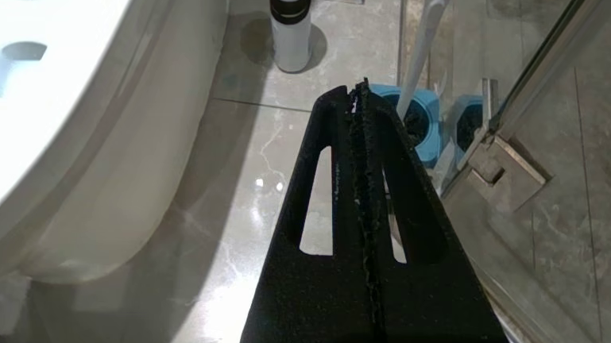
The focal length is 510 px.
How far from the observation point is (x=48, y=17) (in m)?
0.57

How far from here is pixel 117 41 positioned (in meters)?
0.38

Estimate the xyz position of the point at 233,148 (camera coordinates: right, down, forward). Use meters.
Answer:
(-0.109, -0.037, 0.761)

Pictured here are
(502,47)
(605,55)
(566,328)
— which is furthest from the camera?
(566,328)

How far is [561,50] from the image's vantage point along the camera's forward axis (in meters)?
0.32

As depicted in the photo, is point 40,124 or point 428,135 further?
point 428,135

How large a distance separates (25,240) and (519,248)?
43.7cm

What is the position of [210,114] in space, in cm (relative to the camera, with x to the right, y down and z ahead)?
(-14.7, -8.8, 77.7)

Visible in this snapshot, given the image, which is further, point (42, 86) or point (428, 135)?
point (428, 135)

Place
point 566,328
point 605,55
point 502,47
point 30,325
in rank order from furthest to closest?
point 30,325
point 566,328
point 502,47
point 605,55

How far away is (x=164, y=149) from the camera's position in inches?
27.46

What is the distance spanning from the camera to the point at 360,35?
33.36 inches

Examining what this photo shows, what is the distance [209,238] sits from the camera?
0.72 metres

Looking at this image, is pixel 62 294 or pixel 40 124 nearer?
pixel 40 124

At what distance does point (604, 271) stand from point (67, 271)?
583 millimetres

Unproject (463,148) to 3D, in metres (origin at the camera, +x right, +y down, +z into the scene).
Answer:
(0.153, -0.024, 0.506)

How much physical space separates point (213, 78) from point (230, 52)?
0.05m

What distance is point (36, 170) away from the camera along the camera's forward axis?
0.34 m

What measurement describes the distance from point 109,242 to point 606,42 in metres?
0.57

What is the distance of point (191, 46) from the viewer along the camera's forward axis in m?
0.70

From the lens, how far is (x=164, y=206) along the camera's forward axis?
73.3cm

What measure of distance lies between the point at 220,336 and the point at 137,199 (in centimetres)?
20.5

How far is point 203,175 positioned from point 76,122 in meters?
0.39
